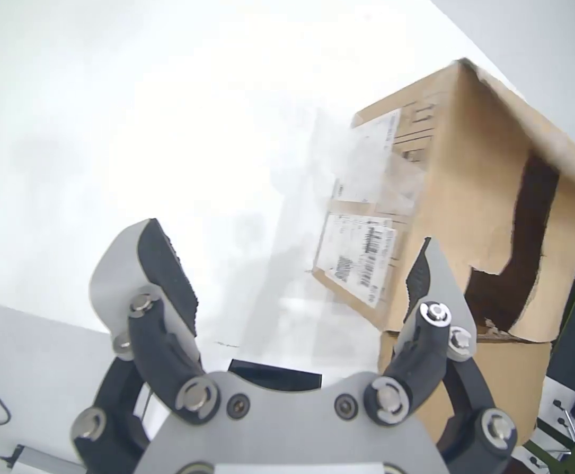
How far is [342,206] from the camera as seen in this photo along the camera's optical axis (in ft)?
1.033

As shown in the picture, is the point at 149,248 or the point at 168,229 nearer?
the point at 149,248

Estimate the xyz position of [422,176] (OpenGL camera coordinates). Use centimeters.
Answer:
(10.8, 4.9, -19.6)

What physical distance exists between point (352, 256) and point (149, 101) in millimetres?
278

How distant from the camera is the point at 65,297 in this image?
0.281 metres

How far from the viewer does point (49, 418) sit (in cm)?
85.4

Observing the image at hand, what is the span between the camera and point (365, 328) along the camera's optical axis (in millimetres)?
411

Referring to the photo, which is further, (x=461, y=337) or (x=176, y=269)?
(x=176, y=269)

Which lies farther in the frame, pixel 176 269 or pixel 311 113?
pixel 311 113

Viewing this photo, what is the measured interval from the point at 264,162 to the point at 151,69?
0.515 feet

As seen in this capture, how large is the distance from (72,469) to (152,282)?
53.37 inches

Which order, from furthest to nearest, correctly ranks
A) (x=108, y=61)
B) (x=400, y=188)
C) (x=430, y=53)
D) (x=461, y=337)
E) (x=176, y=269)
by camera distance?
1. (x=430, y=53)
2. (x=108, y=61)
3. (x=400, y=188)
4. (x=176, y=269)
5. (x=461, y=337)

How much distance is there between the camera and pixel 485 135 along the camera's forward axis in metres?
0.195

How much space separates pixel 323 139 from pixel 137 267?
0.299 meters

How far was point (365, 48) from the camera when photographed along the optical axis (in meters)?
0.325

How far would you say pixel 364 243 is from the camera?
25.7cm

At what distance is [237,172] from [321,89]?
156mm

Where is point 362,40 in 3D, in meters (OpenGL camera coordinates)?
(0.102, 0.266, -0.321)

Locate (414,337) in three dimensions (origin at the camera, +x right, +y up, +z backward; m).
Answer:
(0.040, -0.032, -0.079)

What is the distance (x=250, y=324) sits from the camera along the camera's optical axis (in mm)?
350

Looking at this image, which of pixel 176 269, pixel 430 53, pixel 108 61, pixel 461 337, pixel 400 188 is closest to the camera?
pixel 461 337

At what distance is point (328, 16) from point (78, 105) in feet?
1.022

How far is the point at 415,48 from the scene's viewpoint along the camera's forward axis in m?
0.346
